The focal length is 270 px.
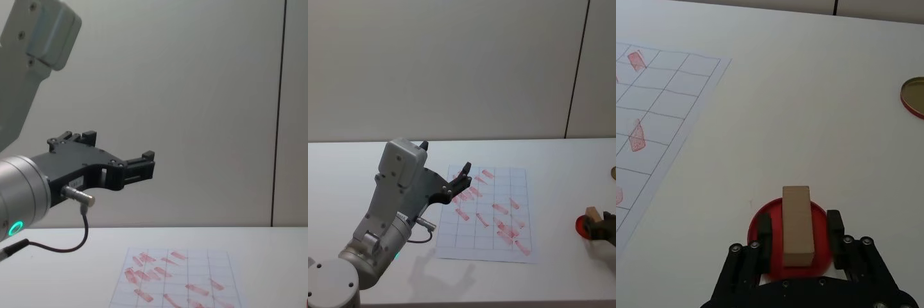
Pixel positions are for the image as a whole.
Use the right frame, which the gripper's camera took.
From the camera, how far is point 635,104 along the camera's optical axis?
0.939ft

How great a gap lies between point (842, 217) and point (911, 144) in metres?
0.11

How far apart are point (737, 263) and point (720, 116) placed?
0.549ft

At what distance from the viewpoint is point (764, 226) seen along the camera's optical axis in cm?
16.3

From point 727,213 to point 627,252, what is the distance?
0.08m

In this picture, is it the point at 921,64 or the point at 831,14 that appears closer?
the point at 921,64

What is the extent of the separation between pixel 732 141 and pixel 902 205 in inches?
6.38

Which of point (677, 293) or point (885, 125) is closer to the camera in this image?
point (677, 293)

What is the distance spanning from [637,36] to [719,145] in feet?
0.66

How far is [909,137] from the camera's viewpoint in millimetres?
255

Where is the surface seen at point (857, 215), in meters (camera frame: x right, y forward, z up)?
(0.072, 0.215, -0.050)

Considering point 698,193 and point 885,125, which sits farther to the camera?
point 885,125

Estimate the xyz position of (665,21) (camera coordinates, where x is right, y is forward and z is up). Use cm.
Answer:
(-13.7, 36.7, 17.7)

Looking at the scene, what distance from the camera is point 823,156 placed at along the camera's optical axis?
0.25 m

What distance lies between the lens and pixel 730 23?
36.1cm

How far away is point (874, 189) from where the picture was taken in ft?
0.75

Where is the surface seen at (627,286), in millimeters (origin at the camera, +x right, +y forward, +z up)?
(-97, 193, -91)

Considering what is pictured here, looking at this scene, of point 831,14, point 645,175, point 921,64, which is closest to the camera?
point 645,175

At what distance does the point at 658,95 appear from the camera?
29.2 cm

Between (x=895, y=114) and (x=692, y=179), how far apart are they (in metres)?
0.21

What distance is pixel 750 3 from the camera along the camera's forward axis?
1.275 feet

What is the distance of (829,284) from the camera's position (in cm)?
11.4

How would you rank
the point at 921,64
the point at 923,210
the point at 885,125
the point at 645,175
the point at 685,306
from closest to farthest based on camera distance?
the point at 685,306, the point at 923,210, the point at 645,175, the point at 885,125, the point at 921,64
